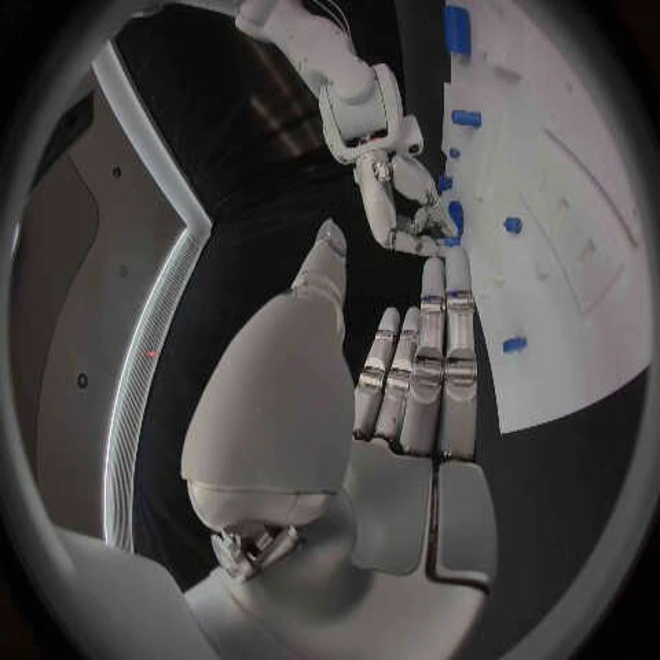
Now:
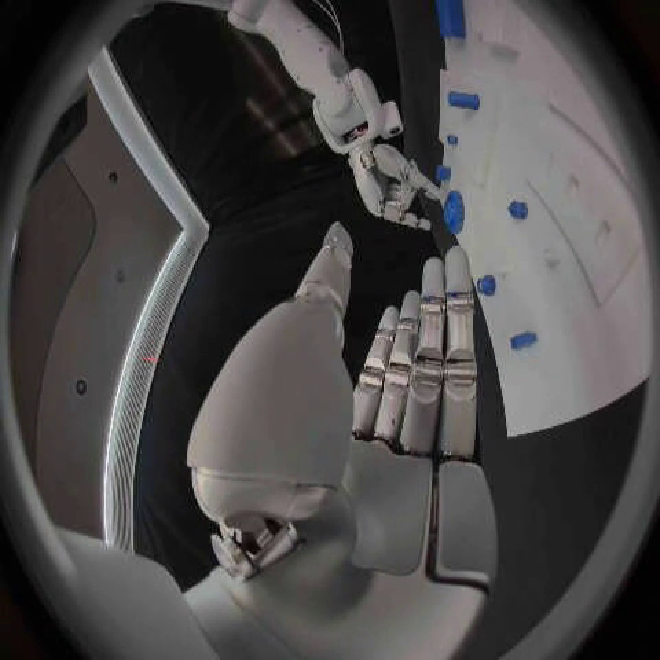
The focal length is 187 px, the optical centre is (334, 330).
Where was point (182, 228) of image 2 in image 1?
[185, 225]
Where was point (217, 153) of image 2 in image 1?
[221, 151]
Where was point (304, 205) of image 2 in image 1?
[306, 206]
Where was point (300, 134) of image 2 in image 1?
[304, 134]
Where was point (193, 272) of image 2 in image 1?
[194, 270]
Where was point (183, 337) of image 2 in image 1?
[184, 334]
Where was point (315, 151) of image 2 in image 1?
[318, 152]
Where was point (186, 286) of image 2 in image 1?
[187, 283]
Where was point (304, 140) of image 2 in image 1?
[308, 141]
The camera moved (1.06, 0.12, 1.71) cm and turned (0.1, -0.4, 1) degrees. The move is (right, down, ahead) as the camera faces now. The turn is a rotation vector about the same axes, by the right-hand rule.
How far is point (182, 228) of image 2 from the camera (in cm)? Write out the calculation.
Same point in image 1: (185, 225)
Lens distortion: too large to triangulate
Estimated depth ≈ 110.5 cm
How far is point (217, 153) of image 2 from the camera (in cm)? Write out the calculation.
Same point in image 1: (221, 151)
Lens distortion: too large to triangulate
Estimated depth ≈ 109.3 cm
